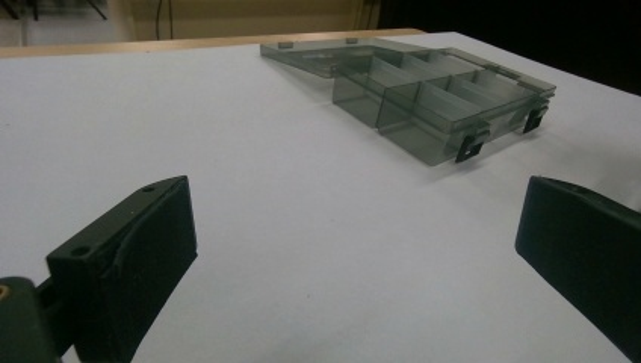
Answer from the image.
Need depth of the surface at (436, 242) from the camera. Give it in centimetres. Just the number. 19
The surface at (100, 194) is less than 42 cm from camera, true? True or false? True.
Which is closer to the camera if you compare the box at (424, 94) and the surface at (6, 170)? surface at (6, 170)
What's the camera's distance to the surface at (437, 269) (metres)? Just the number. 0.18
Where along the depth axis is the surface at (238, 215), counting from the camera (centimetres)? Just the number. 19
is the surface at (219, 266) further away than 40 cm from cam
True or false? False.
